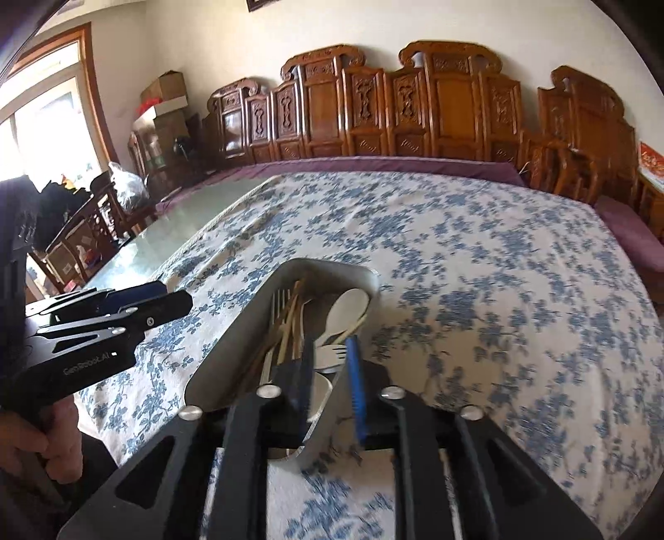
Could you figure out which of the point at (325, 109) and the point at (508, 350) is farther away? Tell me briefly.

Probably the point at (325, 109).

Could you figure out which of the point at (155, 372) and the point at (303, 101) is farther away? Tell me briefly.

Probably the point at (303, 101).

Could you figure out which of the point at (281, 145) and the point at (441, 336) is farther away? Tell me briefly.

Probably the point at (281, 145).

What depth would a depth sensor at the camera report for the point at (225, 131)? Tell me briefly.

About 152.1 centimeters.

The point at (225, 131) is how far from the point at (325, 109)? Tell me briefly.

That's roughly 82.1 centimeters.

